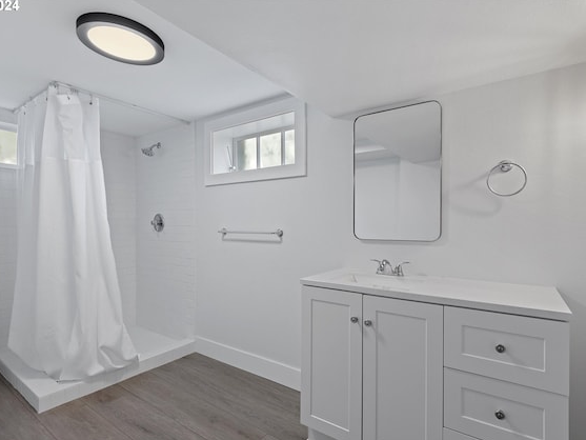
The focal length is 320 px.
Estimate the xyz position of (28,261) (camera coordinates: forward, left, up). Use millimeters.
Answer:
(2492, 1974, -312)

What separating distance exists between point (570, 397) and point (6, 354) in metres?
4.04

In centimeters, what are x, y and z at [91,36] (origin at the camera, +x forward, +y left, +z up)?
(170, 104, 95)

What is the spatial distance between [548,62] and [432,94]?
1.77 ft

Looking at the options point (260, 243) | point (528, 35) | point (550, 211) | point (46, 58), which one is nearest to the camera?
point (528, 35)

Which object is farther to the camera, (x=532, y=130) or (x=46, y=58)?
(x=46, y=58)

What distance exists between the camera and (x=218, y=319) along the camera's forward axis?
118 inches

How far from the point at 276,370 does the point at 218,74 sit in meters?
2.23

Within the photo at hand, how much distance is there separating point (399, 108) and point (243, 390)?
7.44 feet

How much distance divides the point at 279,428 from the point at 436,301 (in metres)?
1.29

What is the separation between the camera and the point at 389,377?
1485 mm

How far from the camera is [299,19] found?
3.92 ft

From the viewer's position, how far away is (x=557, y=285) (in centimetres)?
149

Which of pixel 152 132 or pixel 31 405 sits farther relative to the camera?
pixel 152 132

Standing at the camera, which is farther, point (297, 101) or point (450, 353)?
point (297, 101)

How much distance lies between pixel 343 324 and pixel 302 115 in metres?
1.55

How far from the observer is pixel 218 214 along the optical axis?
3017 millimetres

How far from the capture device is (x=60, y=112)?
2394mm

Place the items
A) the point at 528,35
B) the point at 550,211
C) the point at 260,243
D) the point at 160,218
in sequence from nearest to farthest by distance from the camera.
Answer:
the point at 528,35, the point at 550,211, the point at 260,243, the point at 160,218

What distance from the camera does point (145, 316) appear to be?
145 inches

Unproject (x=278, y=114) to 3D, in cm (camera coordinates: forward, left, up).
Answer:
(258, 11, 85)

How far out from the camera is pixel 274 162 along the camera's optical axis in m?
2.85

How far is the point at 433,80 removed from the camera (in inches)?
65.3
